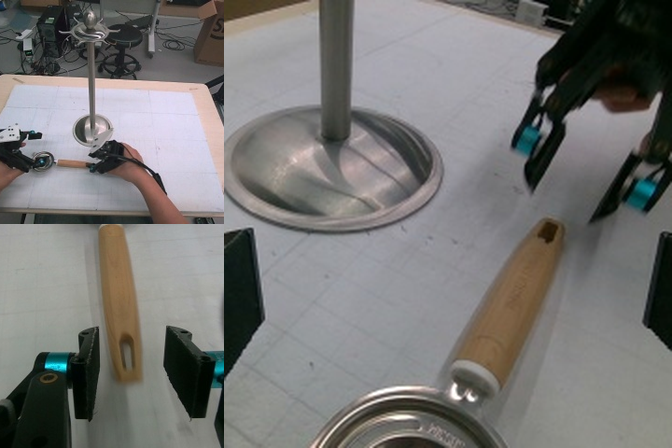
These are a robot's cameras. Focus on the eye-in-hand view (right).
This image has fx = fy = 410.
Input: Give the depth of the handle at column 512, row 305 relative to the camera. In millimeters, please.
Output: 181 millimeters.
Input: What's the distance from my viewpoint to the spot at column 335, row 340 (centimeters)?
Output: 17.2 centimeters.
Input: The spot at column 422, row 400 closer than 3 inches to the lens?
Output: No.
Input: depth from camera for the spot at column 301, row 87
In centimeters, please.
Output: 34.7 centimeters.
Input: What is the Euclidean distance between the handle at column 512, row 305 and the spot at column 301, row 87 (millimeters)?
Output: 277 millimeters.
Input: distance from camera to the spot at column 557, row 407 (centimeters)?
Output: 17.0 centimeters.
